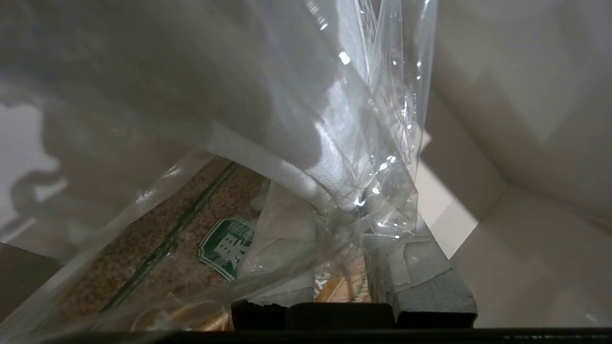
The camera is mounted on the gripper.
**Question:** what depth is point (524, 199) at
A. 18.2 centimetres
B. 32.3 centimetres
**Answer:** B

**Question:** Give the depth of point (492, 286) relative to the camera.
A. 119.0 centimetres
B. 75.4 centimetres
C. 47.8 centimetres
D. 30.3 centimetres
**Answer:** D

**Question:** please estimate depth for point (469, 261)
A. 67.0 centimetres
B. 8.2 centimetres
C. 16.5 centimetres
D. 33.3 centimetres
**Answer:** D

**Question:** Which one is more in the foreground, point (453, 245) or point (9, 218)?
A. point (9, 218)
B. point (453, 245)
**Answer:** A

**Question:** How far is point (566, 16) from where the picture was taken?
A. 51.8 centimetres
B. 24.9 centimetres
C. 12.0 centimetres
D. 107.6 centimetres
**Answer:** C

**Question:** how far is point (493, 233) from point (453, 245) in real life
A. 6.1 centimetres
B. 4.2 centimetres
C. 2.9 centimetres
D. 8.8 centimetres
**Answer:** B

**Question:** What depth does the camera see point (493, 233) at?
A. 33.0 centimetres
B. 23.5 centimetres
C. 11.9 centimetres
D. 16.7 centimetres
**Answer:** A

